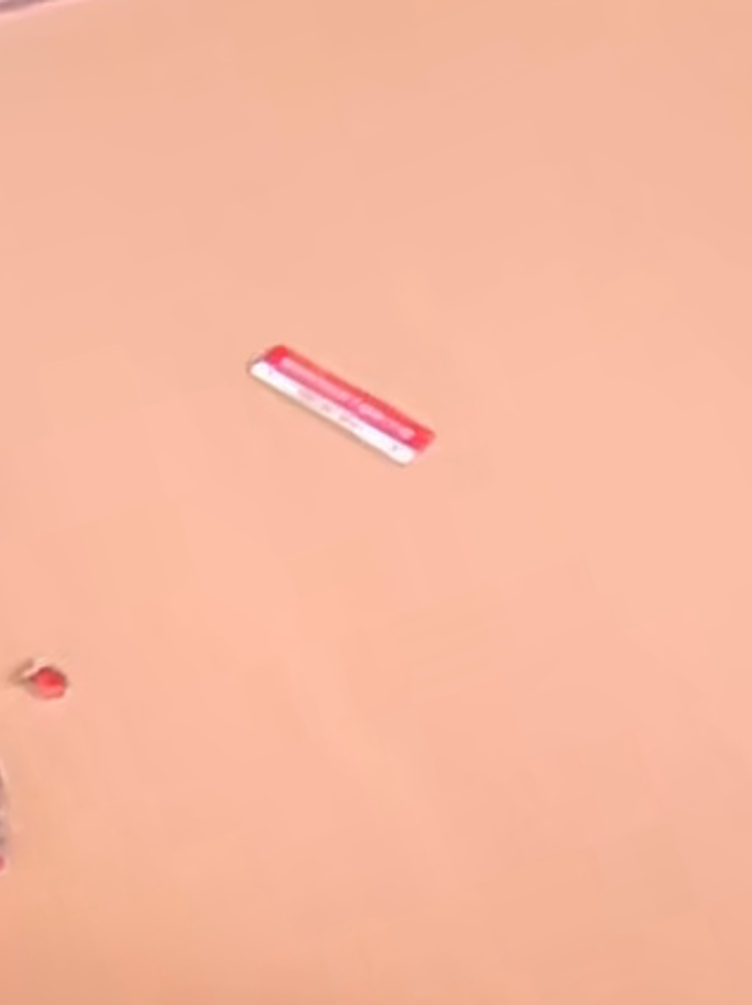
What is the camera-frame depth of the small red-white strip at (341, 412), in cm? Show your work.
Edges: (259, 354), (424, 451)
Physical size parallel to the image plane ≈ 6.7 cm
Apparent size = √((424 − 259)² + (451 − 354)²) = 191 px
Focal length ≈ 1760 px
Distance = focal length × physical size / apparent size = 1760 × 6.7 / 191 = 61.7 cm
